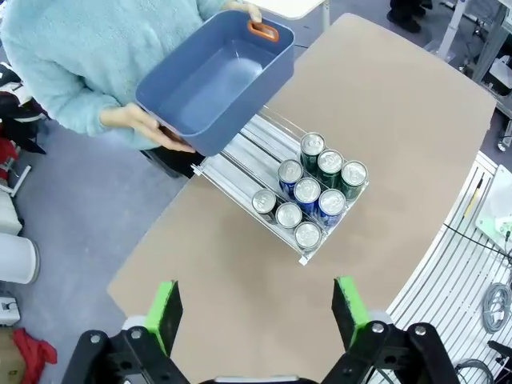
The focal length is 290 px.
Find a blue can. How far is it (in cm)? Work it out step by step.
Position in the image: (290, 171)
Edge pixels: (278, 172), (298, 181)
Apparent size = √((298 - 278)² + (181 - 172)²) = 22 px
Physical size ≈ 4.3 cm
Distance = focal length · physical size / apparent size = 290 · 4.3 / 22 = 56.7 cm
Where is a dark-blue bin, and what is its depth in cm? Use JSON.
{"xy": [218, 79], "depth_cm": 56.3}
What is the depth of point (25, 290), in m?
1.810
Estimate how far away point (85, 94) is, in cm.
53.4
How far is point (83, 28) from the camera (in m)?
0.396
